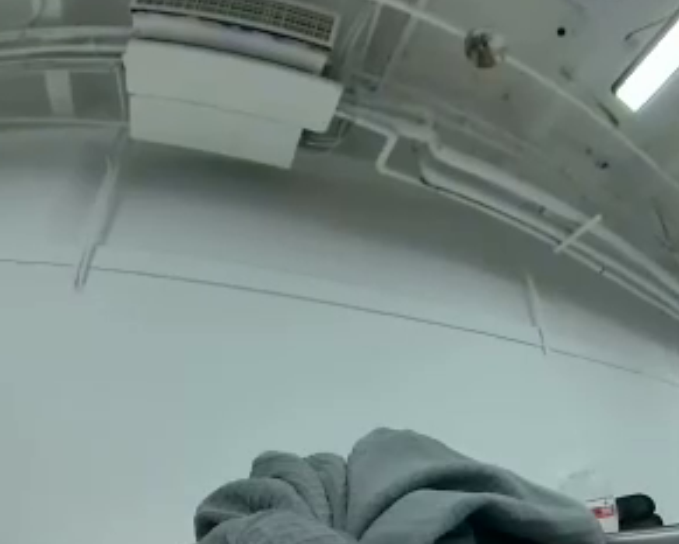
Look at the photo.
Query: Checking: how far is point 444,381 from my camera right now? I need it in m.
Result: approx. 1.8 m
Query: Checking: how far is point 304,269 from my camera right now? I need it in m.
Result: approx. 1.9 m
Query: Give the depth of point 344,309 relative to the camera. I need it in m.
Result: approx. 1.8 m
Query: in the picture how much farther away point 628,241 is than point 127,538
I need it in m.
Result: approx. 1.5 m
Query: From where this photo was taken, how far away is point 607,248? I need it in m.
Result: approx. 2.4 m
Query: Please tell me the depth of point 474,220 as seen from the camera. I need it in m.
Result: approx. 2.8 m
